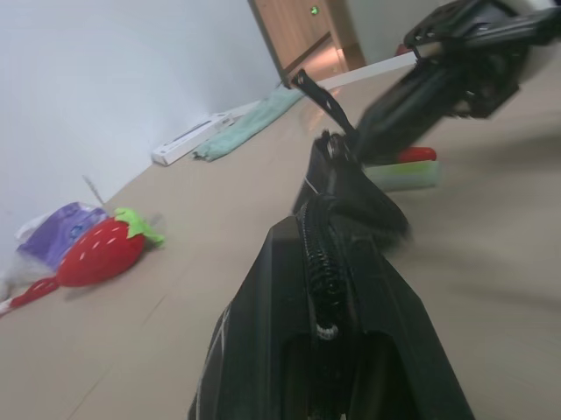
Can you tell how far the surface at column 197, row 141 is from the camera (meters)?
0.748 m
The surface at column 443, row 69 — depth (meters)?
0.183 m
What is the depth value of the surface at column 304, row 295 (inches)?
2.4 in
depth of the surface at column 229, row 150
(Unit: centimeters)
61.5 cm
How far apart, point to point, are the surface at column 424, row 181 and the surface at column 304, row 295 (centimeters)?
26.1 cm
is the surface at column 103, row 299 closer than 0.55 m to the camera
Yes
